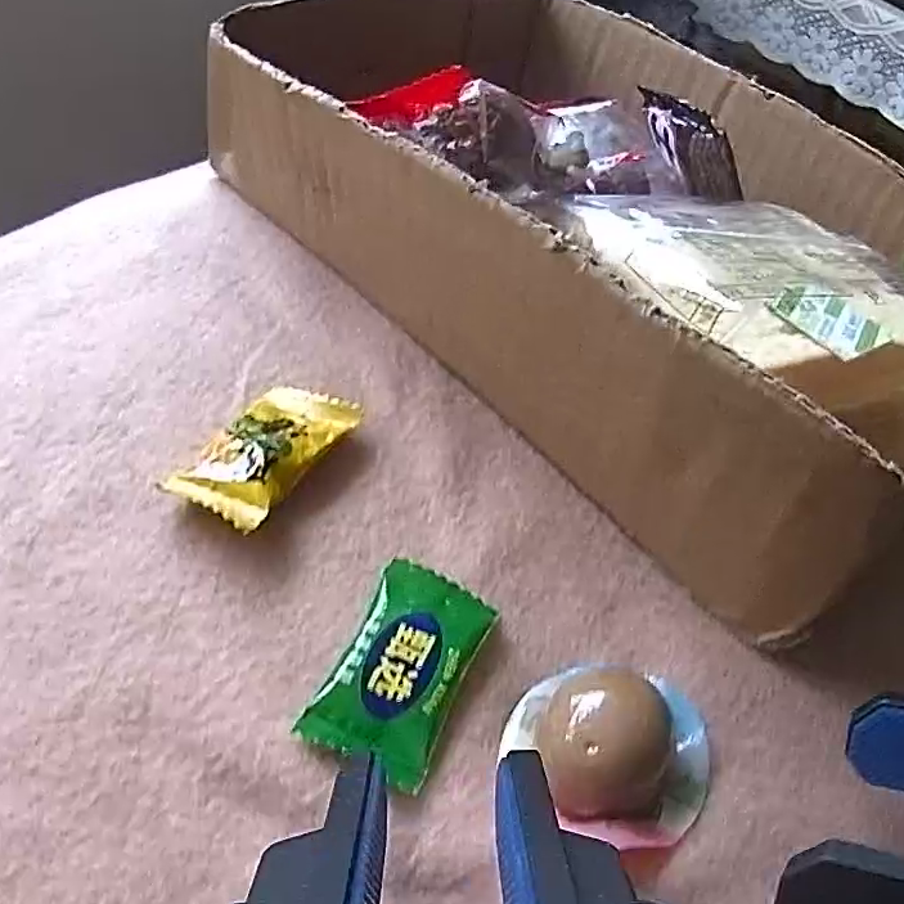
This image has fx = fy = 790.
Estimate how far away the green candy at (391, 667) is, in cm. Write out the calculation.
True size ≈ 2.3 cm
Endpoints: (346, 644), (453, 700)
Size in the image = sqrt((453 - 346)^2 + (700 - 644)^2) = 121 px
Depth = focal length * true size / size in the image = 790 * 2.3 / 121 = 15.0 cm
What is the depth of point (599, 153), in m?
0.227
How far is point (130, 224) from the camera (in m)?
0.230
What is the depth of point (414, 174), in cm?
15.9
